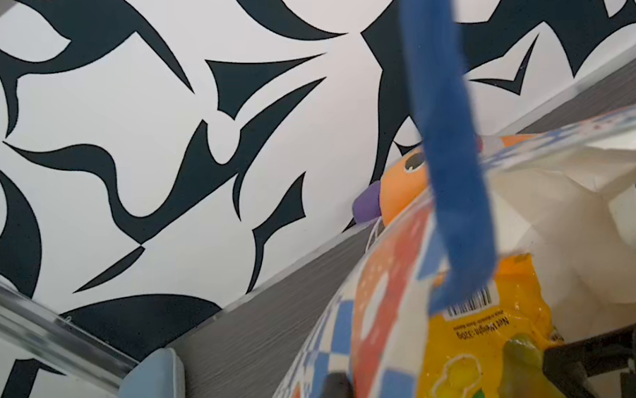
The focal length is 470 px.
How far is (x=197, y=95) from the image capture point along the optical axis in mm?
441

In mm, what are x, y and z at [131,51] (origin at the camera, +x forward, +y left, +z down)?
(405, 159, -121)

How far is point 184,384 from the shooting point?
556 millimetres

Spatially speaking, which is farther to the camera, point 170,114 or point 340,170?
point 340,170

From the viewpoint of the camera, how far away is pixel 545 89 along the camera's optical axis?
497mm

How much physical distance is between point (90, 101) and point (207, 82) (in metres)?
0.10

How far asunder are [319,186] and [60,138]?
255 mm

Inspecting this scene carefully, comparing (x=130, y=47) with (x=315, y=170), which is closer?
(x=130, y=47)

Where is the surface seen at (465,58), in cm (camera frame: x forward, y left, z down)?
(46.4, -15.3, -13.7)

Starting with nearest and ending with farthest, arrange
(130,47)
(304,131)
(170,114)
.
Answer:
(130,47)
(170,114)
(304,131)

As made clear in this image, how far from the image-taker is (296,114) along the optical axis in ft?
1.55

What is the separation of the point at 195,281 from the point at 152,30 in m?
0.28

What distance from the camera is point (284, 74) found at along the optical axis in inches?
17.48

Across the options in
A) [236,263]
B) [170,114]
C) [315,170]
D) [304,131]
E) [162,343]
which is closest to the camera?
[170,114]

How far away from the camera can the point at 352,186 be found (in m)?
0.54

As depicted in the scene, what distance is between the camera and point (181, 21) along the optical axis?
0.40m

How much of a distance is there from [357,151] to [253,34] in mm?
167

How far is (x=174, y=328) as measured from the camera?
24.19 inches

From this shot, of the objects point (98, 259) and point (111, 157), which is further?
point (98, 259)

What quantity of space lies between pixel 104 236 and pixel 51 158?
99 millimetres

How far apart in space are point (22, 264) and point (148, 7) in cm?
29.3

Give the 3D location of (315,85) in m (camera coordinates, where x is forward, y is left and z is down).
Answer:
(0.457, 0.001, -0.107)

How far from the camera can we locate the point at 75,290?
1.802 ft
